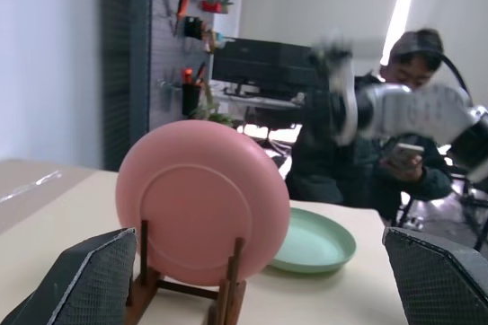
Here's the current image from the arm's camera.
Q1. Going by the picture, should the green plate at (x=319, y=245) be shifted right or left to make it less off-centre?
A1. left

Q2. Ignoring the half of the frame that the green plate at (x=319, y=245) is in, which half remains to look at, right or left?
A2. left

